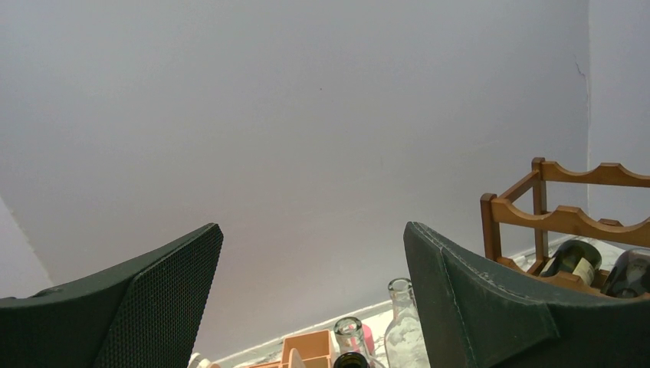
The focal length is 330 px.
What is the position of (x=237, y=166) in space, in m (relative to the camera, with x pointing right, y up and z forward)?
(-0.170, 0.039, 0.618)

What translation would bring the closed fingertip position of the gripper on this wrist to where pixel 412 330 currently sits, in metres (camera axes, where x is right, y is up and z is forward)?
(0.106, -0.147, 0.237)

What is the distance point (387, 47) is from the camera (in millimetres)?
625

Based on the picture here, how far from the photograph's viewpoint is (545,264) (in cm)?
70.7

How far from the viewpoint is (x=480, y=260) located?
0.098 m

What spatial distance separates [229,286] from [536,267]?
64.2cm

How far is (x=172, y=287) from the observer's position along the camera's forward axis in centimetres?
10.1

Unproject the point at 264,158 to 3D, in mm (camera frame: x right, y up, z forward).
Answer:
(-121, 56, 625)

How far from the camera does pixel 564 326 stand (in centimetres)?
5.2

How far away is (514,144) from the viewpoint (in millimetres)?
748

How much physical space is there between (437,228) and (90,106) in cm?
71.2

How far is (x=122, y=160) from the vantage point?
571 millimetres

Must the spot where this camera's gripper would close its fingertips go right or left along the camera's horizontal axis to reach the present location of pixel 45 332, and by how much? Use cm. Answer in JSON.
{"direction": "left", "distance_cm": 4.1}

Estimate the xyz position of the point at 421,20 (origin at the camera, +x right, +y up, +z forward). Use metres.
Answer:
(0.178, 0.319, 0.627)

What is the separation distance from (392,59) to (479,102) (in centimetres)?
21.9

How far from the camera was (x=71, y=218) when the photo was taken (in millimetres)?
577

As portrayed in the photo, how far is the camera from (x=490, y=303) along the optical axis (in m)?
0.074

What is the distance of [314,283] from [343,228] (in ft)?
0.451

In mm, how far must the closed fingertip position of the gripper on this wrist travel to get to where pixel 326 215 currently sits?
536

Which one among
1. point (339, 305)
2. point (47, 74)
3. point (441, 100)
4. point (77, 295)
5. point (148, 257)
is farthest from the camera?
point (339, 305)

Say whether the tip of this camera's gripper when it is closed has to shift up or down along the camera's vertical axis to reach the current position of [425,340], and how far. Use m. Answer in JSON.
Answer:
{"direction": "down", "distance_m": 0.038}

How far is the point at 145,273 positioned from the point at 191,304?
0.033 meters

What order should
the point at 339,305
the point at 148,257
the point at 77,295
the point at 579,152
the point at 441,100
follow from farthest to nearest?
the point at 579,152, the point at 339,305, the point at 441,100, the point at 148,257, the point at 77,295

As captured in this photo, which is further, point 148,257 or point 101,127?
point 101,127

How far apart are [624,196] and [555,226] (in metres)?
0.479

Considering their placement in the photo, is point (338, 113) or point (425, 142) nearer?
point (338, 113)
